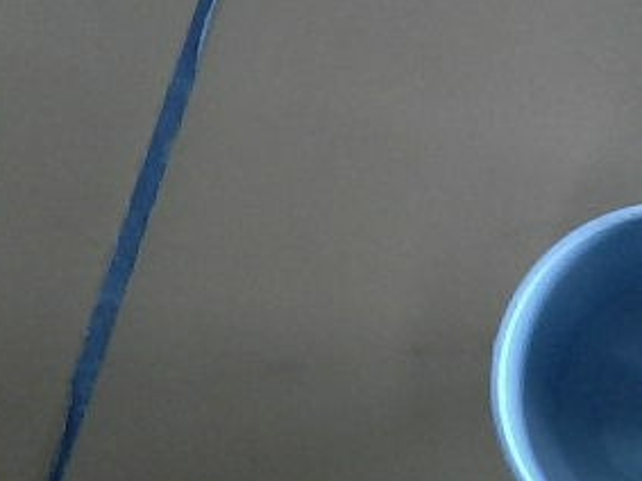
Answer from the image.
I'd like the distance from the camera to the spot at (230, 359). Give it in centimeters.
About 36.4 centimeters.
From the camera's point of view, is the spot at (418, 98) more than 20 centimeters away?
Yes.
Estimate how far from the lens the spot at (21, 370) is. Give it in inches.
About 15.3 inches.
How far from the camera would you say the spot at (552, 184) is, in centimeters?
About 33.9 centimeters.
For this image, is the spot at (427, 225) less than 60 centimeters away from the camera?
Yes.
